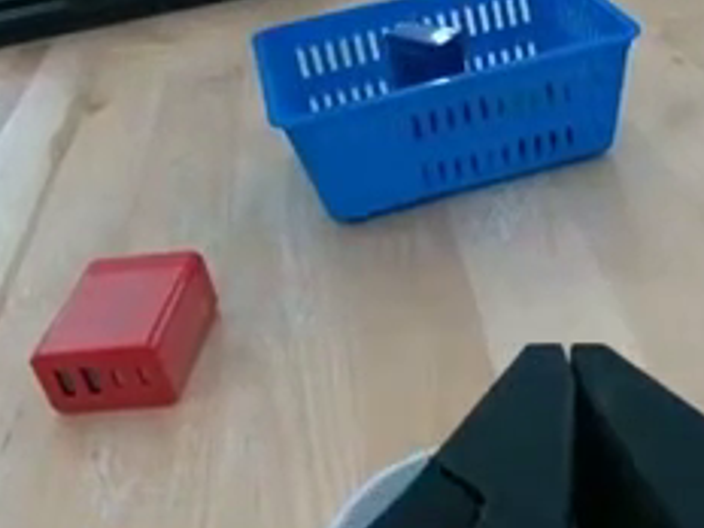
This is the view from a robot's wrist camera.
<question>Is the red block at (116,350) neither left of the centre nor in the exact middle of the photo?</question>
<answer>no</answer>
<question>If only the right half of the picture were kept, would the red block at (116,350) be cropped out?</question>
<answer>yes</answer>
